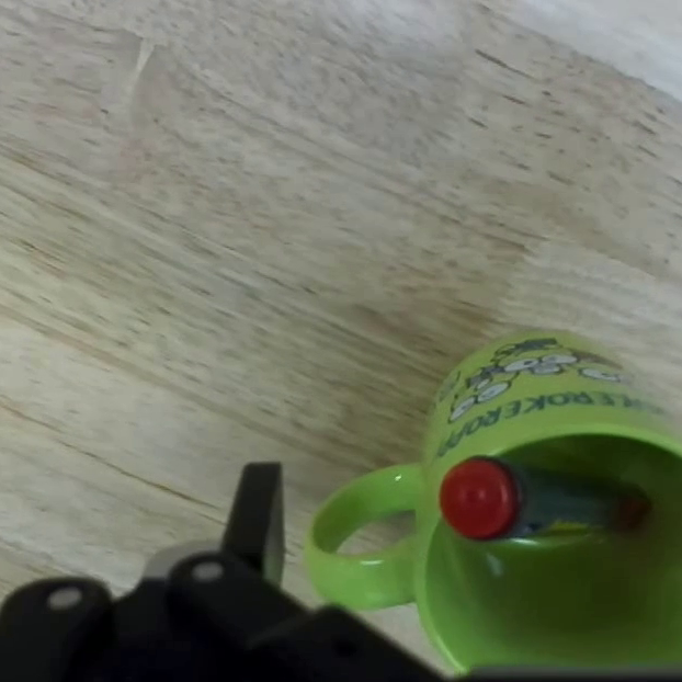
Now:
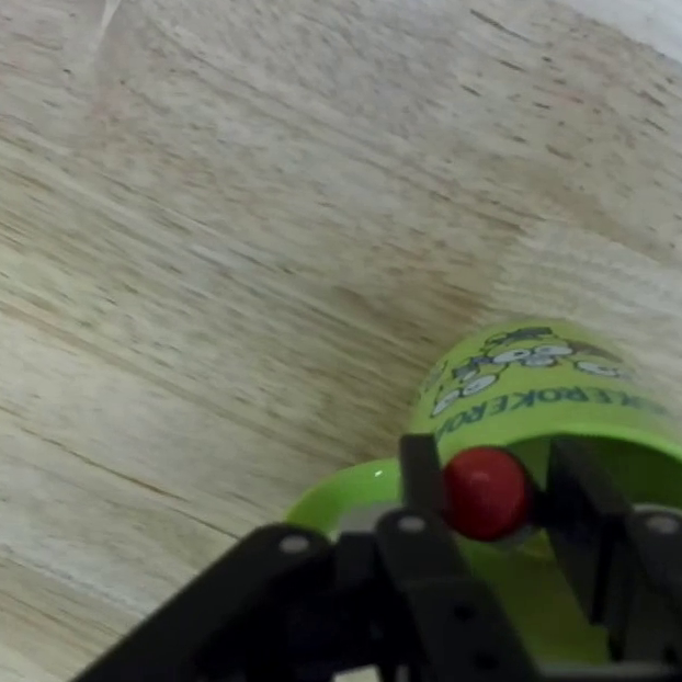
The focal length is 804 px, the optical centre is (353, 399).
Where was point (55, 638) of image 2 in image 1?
hidden
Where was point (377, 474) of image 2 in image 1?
[398, 478]
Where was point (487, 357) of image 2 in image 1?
[498, 367]
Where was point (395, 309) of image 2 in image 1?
[410, 324]
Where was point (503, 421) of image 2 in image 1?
[517, 424]
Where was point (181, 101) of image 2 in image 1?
[210, 137]
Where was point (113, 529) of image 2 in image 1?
[147, 535]
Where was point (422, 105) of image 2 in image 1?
[433, 137]
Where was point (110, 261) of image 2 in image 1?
[144, 285]
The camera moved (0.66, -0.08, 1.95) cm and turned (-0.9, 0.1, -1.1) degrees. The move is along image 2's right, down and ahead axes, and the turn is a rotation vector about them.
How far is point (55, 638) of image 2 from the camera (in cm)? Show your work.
Match in image 1: hidden, so can't triangulate
Depth ≈ 32.0 cm
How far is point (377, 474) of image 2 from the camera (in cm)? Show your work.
Match in image 1: (398, 478)
Lens distortion: small
Corrected for the turn = (398, 478) rotated by (0.9, -0.1, 1.1) degrees = (395, 466)
Disparity in x = 395 − 377 = 18 px
Pixels from centre = 395 − 353 = 42 px
Depth = (focal length × move right − pixels from centre × move ahead) / disparity = (804 × 0.66 − 42 × 1.95) / 18 = (530.64 − 81.9) / 18 = 448.74 / 18 = 24.9 cm
